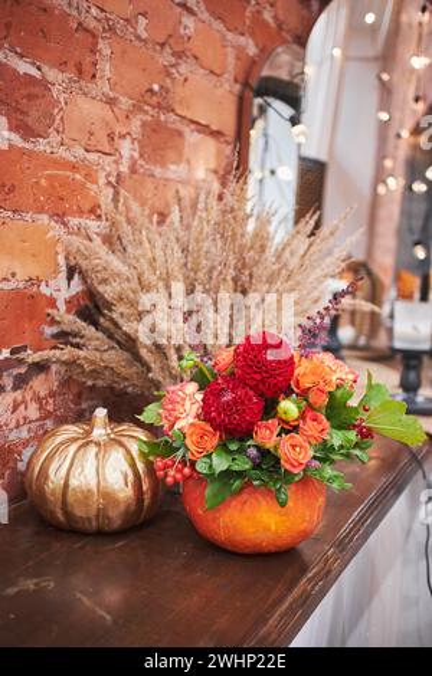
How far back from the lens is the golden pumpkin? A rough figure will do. Somewhere near 1.2 m.
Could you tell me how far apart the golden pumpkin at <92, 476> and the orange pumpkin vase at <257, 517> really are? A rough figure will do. Estimated: 0.2 m.
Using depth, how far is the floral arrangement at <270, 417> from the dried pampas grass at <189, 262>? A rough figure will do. Roughly 0.3 m.
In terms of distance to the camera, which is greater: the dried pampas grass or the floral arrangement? The dried pampas grass is further.
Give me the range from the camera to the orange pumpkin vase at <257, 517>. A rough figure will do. It's roughly 1.2 m from the lens.
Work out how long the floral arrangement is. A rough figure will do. It measures roughly 0.3 m.
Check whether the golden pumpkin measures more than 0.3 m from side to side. No.
